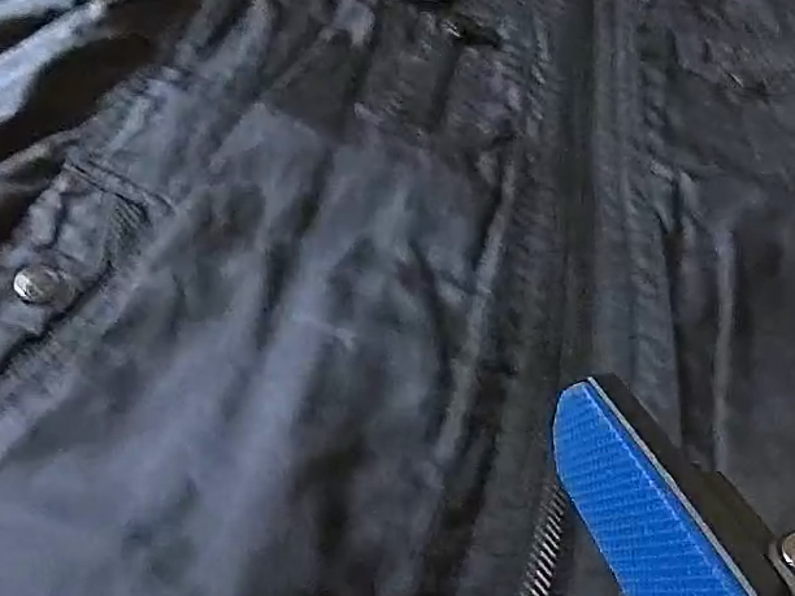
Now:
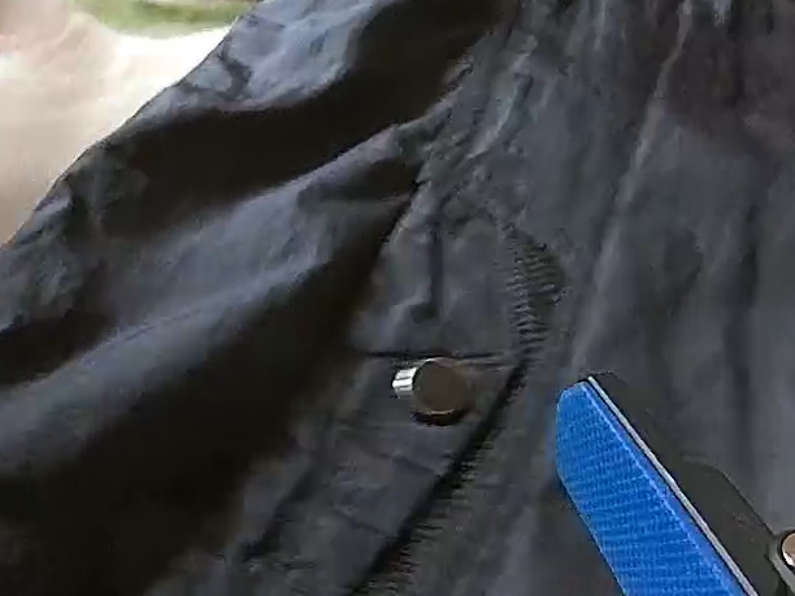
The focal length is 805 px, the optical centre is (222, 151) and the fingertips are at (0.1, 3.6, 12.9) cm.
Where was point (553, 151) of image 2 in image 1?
[162, 143]
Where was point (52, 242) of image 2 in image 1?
out of view
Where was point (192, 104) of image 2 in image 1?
out of view
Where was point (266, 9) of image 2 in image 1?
out of view
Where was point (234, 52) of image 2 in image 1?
out of view
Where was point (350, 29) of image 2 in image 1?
[30, 78]
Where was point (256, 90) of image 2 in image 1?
out of view
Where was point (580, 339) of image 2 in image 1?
[145, 254]
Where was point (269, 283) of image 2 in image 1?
out of view
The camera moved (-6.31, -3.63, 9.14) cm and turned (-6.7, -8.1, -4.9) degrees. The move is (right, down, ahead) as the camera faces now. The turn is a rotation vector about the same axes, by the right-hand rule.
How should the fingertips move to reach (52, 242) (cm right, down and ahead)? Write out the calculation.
Match in image 1: out of view, so can't triangulate
Estimated depth: about 16.8 cm
Right of the camera = (x - centre x) * depth / focal length = (52 - 222) * 16.8 / 805 = -3.5 cm
Down from the camera = (y - centre y) * depth / focal length = (242 - 151) * 16.8 / 805 = 1.9 cm
Offset = (right, down, depth) - fingertips = (-3.5, 1.9, 16.8) - (0.1, 3.6, 12.9) = (-3.6, -1.7, 3.9) cm
If I closed now, would that point be between the fingertips? no
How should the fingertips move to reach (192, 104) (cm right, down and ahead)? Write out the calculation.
Match in image 1: out of view, so can't triangulate
Estimated depth: about 20.4 cm
Right of the camera = (x - centre x) * depth / focal length = (192 - 222) * 20.4 / 805 = -0.8 cm
Down from the camera = (y - centre y) * depth / focal length = (104 - 151) * 20.4 / 805 = -1.2 cm
Offset = (right, down, depth) - fingertips = (-0.8, -1.2, 20.4) - (0.1, 3.6, 12.9) = (-0.9, -4.8, 7.5) cm
If I closed now, would that point be between the fingertips? no
